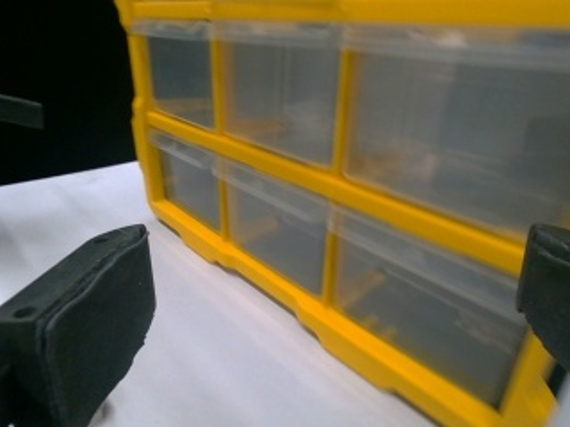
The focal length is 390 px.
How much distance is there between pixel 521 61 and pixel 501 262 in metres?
0.081

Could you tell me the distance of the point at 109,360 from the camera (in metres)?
0.074

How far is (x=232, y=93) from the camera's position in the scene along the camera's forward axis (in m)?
0.282

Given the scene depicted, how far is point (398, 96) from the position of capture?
0.603ft

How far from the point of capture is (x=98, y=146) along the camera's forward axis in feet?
2.569

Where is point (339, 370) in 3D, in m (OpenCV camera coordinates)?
(0.035, 0.102, 0.250)

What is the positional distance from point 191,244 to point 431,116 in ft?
0.881

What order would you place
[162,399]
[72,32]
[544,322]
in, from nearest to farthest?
[544,322] → [162,399] → [72,32]

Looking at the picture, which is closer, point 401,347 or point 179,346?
point 401,347

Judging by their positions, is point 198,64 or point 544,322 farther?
point 198,64

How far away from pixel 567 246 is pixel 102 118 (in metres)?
0.838

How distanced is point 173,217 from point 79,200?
165mm

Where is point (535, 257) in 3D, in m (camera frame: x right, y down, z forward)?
(0.054, 0.009, 0.082)

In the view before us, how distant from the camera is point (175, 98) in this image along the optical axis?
34.9cm

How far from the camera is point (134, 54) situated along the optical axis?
36.7 centimetres

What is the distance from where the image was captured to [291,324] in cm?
28.8

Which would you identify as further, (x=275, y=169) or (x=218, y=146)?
(x=218, y=146)

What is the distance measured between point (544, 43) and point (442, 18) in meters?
0.041

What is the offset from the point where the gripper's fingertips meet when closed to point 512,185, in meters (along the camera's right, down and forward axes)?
(0.081, -0.018, 0.044)

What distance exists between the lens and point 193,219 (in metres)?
0.387

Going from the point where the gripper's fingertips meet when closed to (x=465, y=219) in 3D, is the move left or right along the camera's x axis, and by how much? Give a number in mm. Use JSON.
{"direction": "right", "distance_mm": 70}

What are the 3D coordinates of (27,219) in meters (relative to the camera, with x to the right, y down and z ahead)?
(-0.283, 0.007, 0.433)

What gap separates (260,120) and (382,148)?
100mm

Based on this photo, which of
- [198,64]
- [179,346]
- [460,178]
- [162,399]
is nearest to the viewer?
[460,178]

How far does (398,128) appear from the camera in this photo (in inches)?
7.45

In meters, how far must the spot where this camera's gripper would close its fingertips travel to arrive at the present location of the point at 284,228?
0.169

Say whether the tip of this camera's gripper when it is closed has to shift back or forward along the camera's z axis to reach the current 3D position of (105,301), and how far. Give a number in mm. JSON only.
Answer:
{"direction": "back", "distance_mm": 39}
